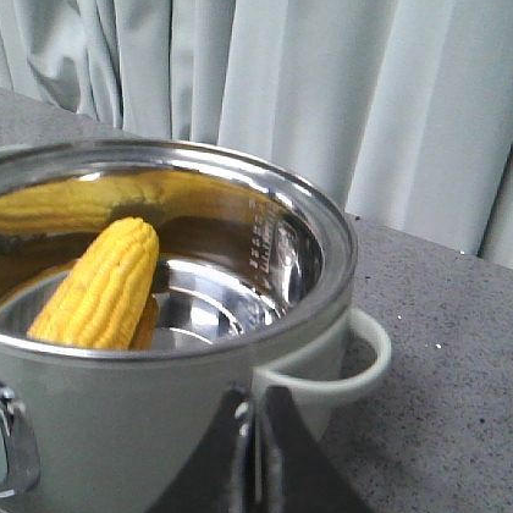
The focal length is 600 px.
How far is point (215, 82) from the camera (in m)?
0.709
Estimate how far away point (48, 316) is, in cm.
31.9
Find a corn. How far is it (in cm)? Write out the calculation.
Position in the image: (93, 310)
Edge pixels: (73, 268), (139, 316)
Size in pixels = sqrt((139 - 73)**2 + (316 - 268)**2) = 82 px
Actual size ~ 4.8 cm
Distance from the camera = focal length * actual size / size in pixels = 600 * 4.8 / 82 = 35.1 cm
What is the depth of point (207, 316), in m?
0.431
